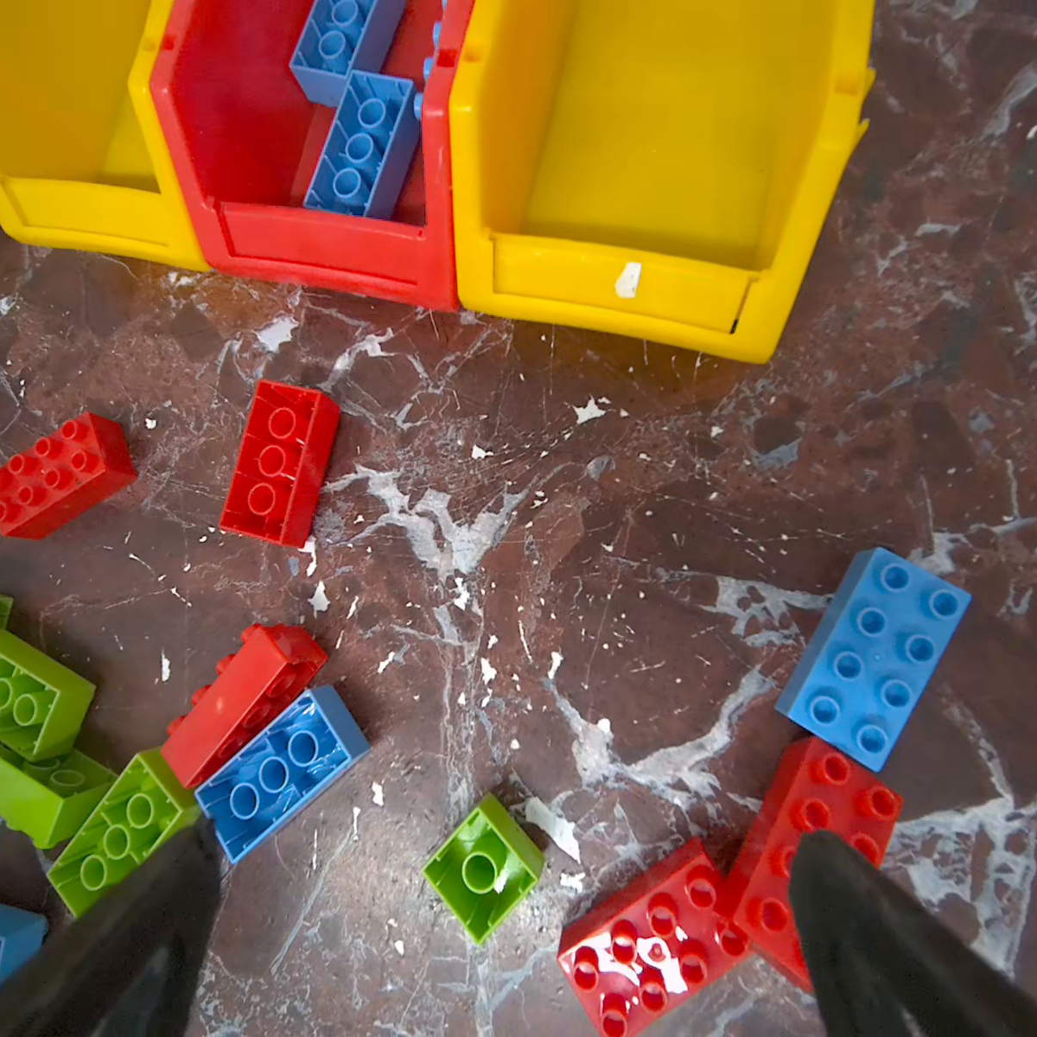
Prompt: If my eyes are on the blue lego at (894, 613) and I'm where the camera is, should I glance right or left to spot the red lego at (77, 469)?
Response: left

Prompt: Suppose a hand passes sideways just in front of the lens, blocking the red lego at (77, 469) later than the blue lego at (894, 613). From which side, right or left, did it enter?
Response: right

